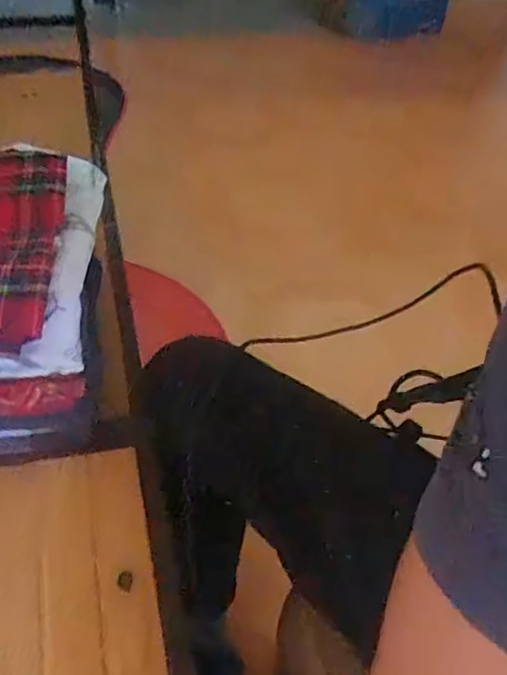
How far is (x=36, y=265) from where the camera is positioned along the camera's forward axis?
0.567m

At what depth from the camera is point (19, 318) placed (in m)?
0.520

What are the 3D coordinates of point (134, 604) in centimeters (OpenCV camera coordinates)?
(-10.3, 23.0, 48.3)

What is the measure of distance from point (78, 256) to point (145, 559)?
0.308m

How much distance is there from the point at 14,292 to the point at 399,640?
0.447 m

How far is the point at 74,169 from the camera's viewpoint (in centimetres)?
69.0

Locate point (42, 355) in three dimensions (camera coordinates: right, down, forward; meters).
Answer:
(-0.191, 0.018, 0.519)

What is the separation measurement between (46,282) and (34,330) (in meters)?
0.057

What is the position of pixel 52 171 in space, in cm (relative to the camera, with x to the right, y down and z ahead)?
(-22.5, -18.2, 66.2)

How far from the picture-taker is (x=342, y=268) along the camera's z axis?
116.6 centimetres

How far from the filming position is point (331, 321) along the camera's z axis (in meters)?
1.277

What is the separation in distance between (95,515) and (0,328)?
7.46 inches

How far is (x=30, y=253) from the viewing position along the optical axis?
1.900 feet

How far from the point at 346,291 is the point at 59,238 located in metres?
0.746

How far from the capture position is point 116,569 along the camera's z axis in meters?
0.495

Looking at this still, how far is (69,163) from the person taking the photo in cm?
68.3

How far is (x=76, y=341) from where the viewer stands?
0.538 meters
